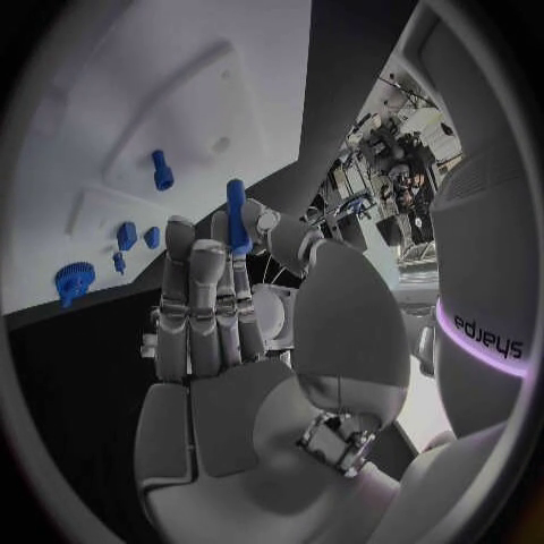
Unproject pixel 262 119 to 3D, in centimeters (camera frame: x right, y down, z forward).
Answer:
(-0.5, -10.4, 10.6)

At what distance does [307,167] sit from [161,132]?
225 millimetres

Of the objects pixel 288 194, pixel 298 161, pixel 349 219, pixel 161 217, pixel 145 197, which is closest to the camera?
pixel 145 197

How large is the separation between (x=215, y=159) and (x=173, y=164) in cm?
4.0

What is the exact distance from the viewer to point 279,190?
0.279m

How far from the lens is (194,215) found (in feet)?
0.649

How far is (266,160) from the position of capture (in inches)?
6.55

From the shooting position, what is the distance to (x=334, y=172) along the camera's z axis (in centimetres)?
112.2

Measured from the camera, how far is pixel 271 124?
11.5 centimetres

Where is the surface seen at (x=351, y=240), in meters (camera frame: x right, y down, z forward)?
(0.745, -0.216, 1.228)

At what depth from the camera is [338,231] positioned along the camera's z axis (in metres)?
1.182

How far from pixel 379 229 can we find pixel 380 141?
1663 millimetres

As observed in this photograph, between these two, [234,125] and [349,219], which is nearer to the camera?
[234,125]

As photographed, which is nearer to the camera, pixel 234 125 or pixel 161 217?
pixel 234 125

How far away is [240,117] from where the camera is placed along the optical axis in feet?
0.307

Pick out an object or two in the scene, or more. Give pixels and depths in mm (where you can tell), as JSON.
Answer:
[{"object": "blue stud", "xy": [162, 170], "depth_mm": 78}, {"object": "blue peg", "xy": [236, 214]}, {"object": "gear", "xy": [73, 280]}]

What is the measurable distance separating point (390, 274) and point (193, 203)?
12.790 feet

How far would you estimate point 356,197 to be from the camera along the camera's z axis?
1091 millimetres
